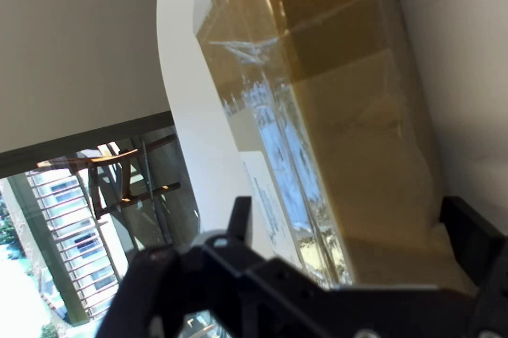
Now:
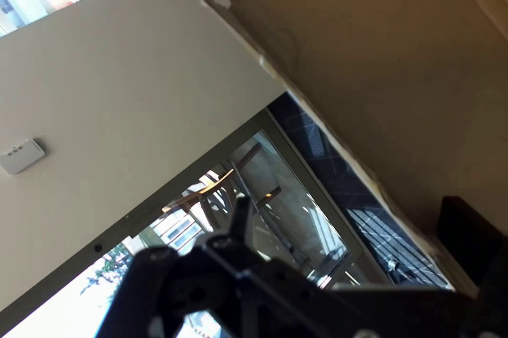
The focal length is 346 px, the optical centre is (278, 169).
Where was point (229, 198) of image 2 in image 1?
[122, 175]
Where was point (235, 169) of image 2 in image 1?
[144, 150]
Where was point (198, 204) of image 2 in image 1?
[85, 170]
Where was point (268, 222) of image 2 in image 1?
[158, 212]
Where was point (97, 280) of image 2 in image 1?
out of view
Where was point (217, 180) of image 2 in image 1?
[117, 154]
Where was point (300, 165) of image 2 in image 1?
hidden
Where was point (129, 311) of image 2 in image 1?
on the gripper
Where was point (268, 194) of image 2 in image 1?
[166, 186]
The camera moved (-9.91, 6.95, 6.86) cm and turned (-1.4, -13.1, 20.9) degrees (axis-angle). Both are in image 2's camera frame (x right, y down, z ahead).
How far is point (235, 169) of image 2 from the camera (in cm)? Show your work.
In image 1: (144, 150)
Lens distortion: small
Without the rotation = (144, 150) rotated by (1.4, 13.1, -20.9) degrees = (228, 175)
Shift in x = 228 - 235 = -7 px, too small to triangulate
Depth ≈ 365.1 cm
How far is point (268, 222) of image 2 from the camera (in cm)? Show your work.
In image 1: (158, 212)
Lens distortion: small
Without the rotation = (158, 212) rotated by (1.4, 13.1, -20.9) degrees = (260, 226)
Shift in x = 260 - 268 = -8 px, too small to triangulate
Depth ≈ 412.7 cm
